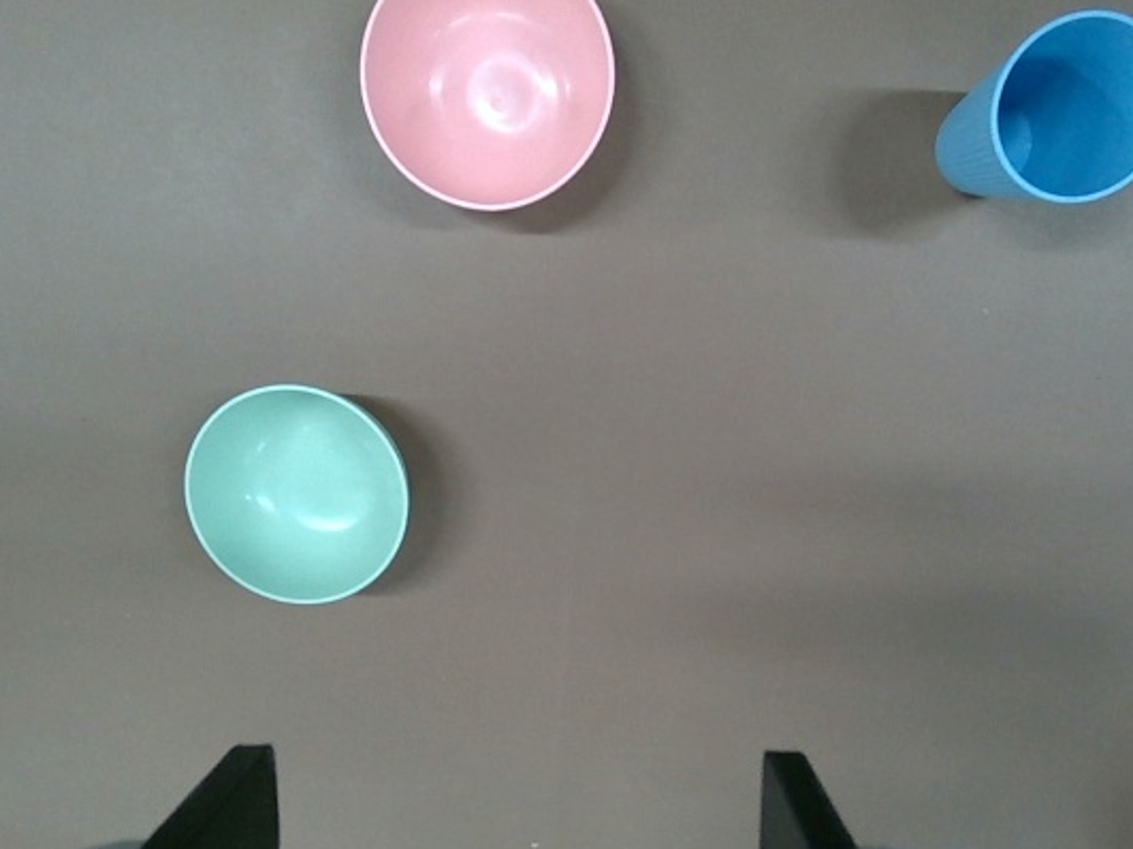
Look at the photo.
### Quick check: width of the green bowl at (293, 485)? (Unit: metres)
0.131

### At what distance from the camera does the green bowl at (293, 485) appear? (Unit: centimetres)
54.0

